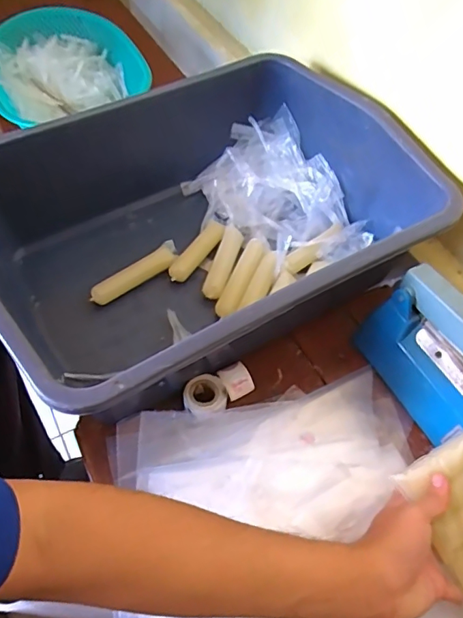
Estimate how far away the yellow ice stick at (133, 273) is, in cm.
62.0
